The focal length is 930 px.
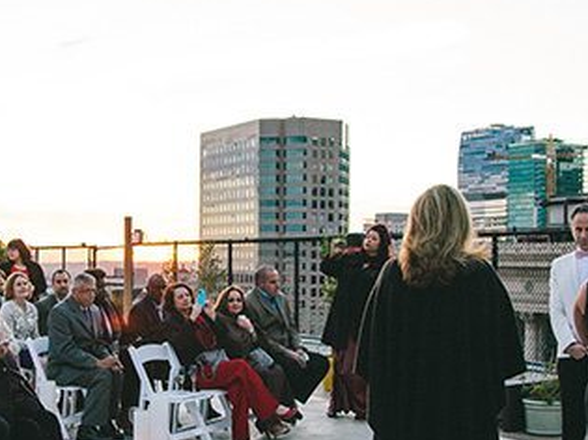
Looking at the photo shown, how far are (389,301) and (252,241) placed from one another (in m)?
7.96

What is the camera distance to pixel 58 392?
8.30 meters

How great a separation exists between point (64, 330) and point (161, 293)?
1.10 m

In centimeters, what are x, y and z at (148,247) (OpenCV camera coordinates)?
(-196, 36, 1243)

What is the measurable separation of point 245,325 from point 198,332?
1.74 feet

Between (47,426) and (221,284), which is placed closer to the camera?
(47,426)

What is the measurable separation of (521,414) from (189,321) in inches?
124

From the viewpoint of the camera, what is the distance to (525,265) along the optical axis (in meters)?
64.1

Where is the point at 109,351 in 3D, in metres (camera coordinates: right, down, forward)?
(-1.69, 1.21, 8.35)

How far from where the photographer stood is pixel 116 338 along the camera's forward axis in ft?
29.0

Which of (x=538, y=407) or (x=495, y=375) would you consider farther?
(x=538, y=407)

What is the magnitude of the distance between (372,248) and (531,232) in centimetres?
207

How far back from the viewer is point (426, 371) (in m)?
3.91

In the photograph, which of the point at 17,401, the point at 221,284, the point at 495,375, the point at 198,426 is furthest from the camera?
the point at 221,284

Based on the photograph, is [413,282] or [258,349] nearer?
[413,282]

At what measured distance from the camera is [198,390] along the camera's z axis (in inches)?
325

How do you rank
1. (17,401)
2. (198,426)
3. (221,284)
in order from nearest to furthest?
(17,401) < (198,426) < (221,284)

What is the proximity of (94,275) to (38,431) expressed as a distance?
300 centimetres

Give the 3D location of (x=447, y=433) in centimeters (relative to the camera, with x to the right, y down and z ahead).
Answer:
(61, 87, 386)

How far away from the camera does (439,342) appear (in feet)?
12.8

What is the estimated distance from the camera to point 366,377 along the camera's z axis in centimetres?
410

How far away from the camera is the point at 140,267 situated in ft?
42.2

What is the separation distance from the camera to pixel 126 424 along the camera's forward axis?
848 centimetres
